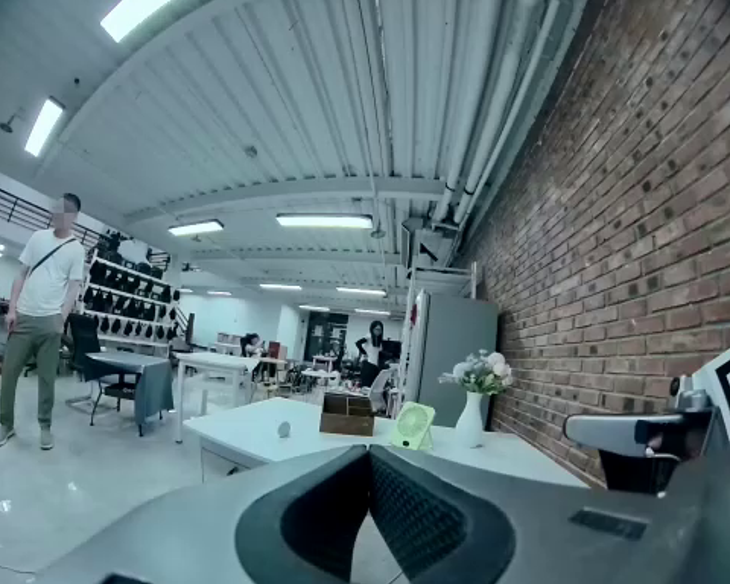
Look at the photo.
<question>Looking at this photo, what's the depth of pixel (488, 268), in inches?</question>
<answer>76.1 inches</answer>
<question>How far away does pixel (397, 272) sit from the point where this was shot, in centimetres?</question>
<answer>434.4 centimetres</answer>
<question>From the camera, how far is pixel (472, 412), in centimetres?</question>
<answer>73.0 centimetres</answer>
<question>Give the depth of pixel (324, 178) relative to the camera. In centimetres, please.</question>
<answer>258.9 centimetres</answer>
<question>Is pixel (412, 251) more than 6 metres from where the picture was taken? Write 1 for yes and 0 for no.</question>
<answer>0</answer>
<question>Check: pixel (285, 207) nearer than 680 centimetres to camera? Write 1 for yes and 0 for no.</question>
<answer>1</answer>
